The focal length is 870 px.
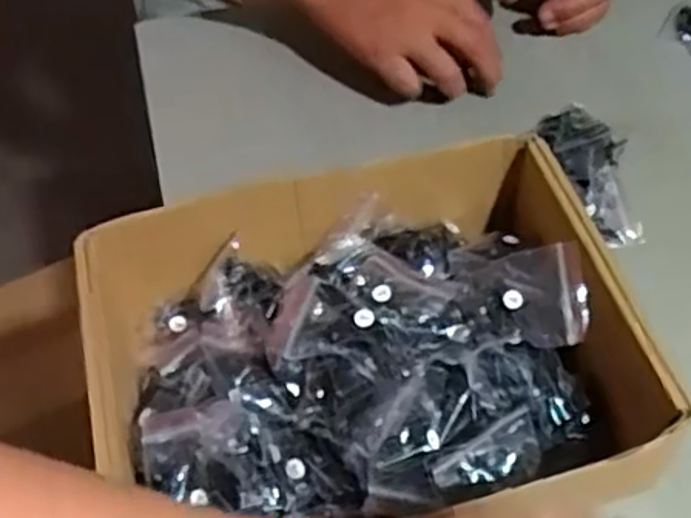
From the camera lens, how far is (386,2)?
654 mm

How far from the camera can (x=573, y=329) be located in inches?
19.08

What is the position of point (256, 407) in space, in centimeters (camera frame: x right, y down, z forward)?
(-4.6, 7.8, 45.8)

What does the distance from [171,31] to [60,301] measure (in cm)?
60.3

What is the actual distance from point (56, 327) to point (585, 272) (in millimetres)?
936

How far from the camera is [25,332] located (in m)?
1.245

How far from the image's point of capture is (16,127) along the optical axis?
193.7cm

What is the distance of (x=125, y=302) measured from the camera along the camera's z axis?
569mm

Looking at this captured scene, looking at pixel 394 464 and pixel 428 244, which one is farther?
pixel 428 244

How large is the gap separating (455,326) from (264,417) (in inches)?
4.61

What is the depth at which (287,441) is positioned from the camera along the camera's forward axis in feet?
1.528

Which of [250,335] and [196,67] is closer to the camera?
[250,335]

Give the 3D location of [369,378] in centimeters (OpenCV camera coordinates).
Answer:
(1.3, 6.3, 46.3)

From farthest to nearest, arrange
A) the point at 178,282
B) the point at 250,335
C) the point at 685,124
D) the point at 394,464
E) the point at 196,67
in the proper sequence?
the point at 196,67, the point at 685,124, the point at 178,282, the point at 250,335, the point at 394,464

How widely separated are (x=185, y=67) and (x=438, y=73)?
27.1cm

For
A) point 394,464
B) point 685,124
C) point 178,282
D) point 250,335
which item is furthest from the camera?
point 685,124

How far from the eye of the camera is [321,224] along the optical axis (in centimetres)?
55.5

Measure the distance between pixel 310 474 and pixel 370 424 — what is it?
45mm

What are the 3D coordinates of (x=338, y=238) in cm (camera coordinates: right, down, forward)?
(-0.4, -1.3, 55.5)

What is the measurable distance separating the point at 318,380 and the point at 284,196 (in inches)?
5.02

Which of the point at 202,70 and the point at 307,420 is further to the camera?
the point at 202,70

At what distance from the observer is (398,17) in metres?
0.650

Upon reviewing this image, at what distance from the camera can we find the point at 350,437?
44.5 cm
